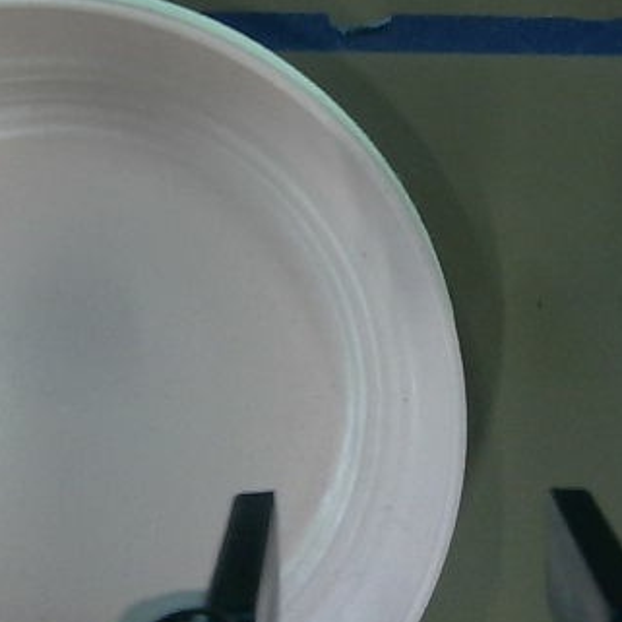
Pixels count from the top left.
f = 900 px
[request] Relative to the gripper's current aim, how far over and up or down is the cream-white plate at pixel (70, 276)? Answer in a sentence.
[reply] The planar move that aligns the end effector with the cream-white plate is 8.3 cm to the left and 3.5 cm up.
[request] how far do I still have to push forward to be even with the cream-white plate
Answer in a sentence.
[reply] In the gripper's forward direction, the gap from the tips to the cream-white plate measures 7.6 cm.
